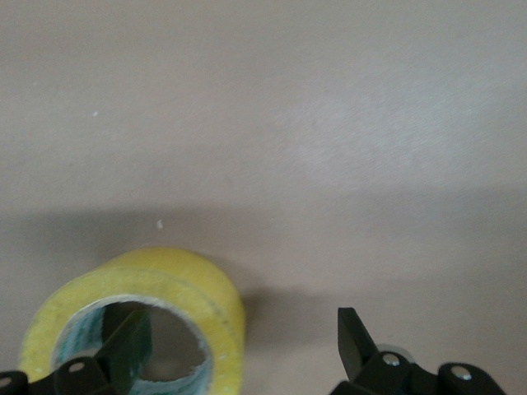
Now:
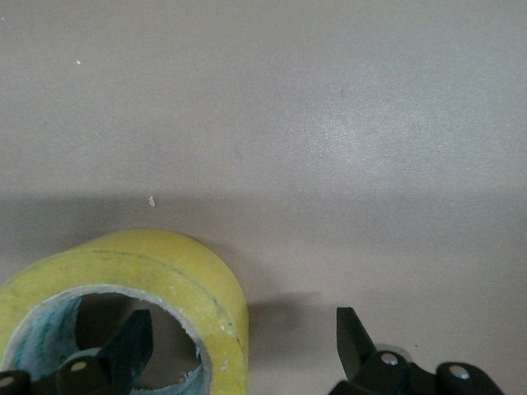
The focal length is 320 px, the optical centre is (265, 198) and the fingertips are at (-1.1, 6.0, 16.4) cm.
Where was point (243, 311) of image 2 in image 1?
[238, 310]
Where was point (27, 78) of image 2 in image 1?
[54, 129]
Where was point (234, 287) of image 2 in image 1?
[230, 291]
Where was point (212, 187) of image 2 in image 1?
[209, 209]
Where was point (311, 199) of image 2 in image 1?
[296, 212]
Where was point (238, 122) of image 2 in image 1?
[228, 154]
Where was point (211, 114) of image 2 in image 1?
[205, 150]
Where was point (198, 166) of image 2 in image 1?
[196, 193]
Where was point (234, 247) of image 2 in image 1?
[231, 257]
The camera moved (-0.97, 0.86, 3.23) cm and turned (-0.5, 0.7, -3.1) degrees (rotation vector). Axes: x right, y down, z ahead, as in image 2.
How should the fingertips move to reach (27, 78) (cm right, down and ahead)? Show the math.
Match in image 1: (54, 129)
Lens distortion: small
With the camera's turn undone = (54, 129) rotated by (0.5, -0.7, 3.1) degrees = (52, 114)
Parallax in y = 114 − 78 = 36 px
Pixels from centre = 114 − 198 = -84 px
Depth = (focal length × move down − pixels from centre × move ahead) / parallax = (320 × 0.86 − (-84) × 3.23) / 36 = (275.2 − (-271.32)) / 36 = 546.52 / 36 = 15.2 cm
Right of the camera ≈ -11.5 cm
Down from the camera ≈ -5.8 cm
From the fingertips = (right, down, depth) − fingertips = (-11.5, -5.8, 15.2) − (-1.1, 6.0, 16.4) = (-10.4, -11.8, -1.2) cm
Between the fingers? no
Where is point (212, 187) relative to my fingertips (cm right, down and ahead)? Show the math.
Match in image 1: (209, 209)
Lens distortion: small
With the camera's turn undone = (209, 209) rotated by (0.5, -0.7, 3.1) degrees = (205, 203)
Parallax in y = 203 − 187 = 16 px
Pixels from centre = 203 − 198 = 5 px
Depth = (focal length × move down − pixels from centre × move ahead) / parallax = (320 × 0.86 − 5 × 3.23) / 16 = (275.2 − 16.15) / 16 = 259.05 / 16 = 16.2 cm
Right of the camera = (x − centre x) × depth / focal length = (212 − 265) × 16.2 / 320 = -2.7 cm
Down from the camera = (y − centre y) × depth / focal length = (187 − 198) × 16.2 / 320 = -0.6 cm
From the fingertips = (right, down, depth) − fingertips = (-2.7, -0.6, 16.2) − (-1.1, 6.0, 16.4) = (-1.6, -6.6, -0.2) cm
Between the fingers? no
